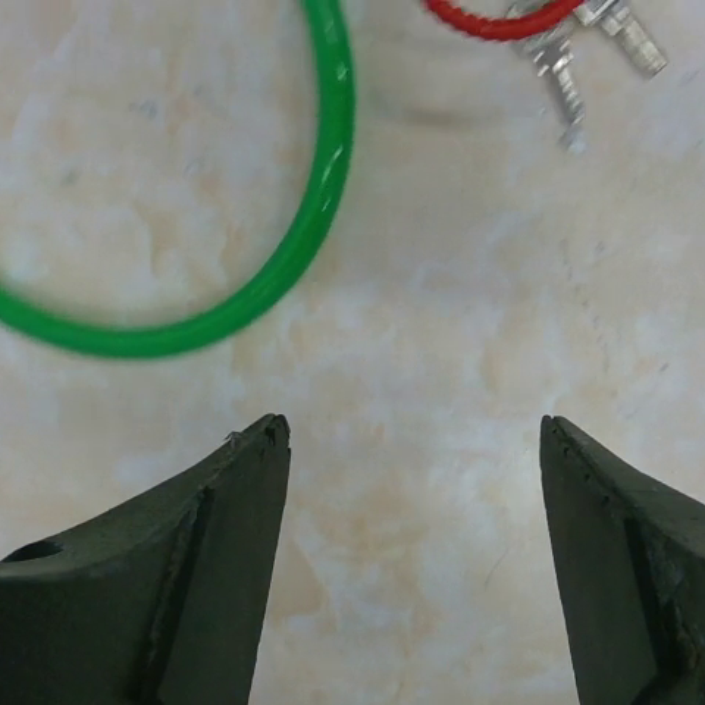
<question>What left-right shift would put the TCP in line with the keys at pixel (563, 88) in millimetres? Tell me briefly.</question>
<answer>Something like 48 millimeters to the right.</answer>
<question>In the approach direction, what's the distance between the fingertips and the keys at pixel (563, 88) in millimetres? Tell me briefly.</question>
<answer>Still 114 millimeters.</answer>
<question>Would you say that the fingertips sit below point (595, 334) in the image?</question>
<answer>Yes.</answer>
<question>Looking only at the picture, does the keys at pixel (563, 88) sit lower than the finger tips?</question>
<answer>No.</answer>
